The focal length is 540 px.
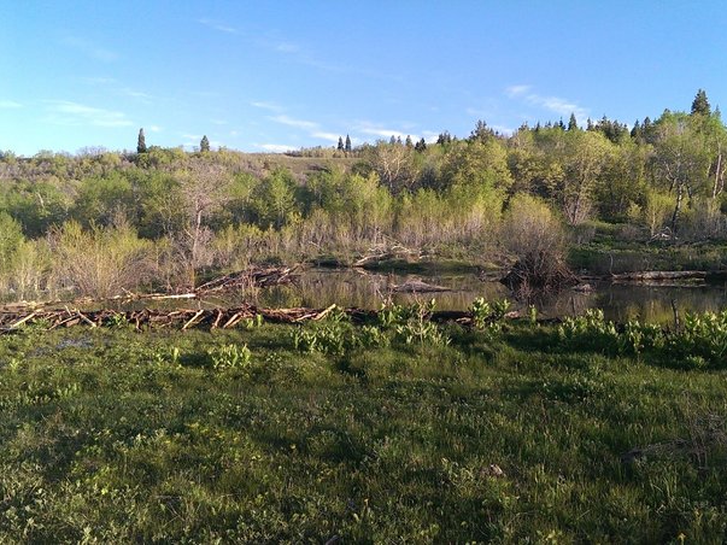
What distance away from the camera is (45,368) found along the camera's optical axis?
12.7 m

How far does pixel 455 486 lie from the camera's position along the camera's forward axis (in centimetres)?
467

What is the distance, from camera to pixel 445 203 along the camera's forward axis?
185 feet

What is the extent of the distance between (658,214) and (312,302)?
41.4m

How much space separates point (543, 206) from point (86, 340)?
4890 centimetres

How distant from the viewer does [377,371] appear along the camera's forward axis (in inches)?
447

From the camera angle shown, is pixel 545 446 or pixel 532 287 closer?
pixel 545 446

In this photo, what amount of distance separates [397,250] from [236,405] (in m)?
43.3

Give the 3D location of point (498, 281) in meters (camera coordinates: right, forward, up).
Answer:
(9.13, 36.09, -0.61)

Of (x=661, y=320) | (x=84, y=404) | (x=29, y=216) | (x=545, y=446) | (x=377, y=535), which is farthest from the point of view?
(x=29, y=216)

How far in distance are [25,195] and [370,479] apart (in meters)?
92.5

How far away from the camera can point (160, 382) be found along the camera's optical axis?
11.1 m

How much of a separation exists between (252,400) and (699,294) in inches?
1068

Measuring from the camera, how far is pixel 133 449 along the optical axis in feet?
19.2

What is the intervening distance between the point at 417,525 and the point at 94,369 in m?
10.7

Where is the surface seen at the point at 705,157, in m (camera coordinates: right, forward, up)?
(37.96, 58.43, 12.76)

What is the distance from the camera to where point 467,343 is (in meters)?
13.6

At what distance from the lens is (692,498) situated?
4.34 m

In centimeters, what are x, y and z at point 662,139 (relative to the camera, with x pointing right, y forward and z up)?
(3832, 6774, 1706)

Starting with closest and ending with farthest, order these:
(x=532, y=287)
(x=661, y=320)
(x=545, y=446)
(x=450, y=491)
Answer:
1. (x=450, y=491)
2. (x=545, y=446)
3. (x=661, y=320)
4. (x=532, y=287)

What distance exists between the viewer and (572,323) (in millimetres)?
12990

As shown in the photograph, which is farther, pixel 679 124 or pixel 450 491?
pixel 679 124

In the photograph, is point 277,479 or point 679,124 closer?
point 277,479
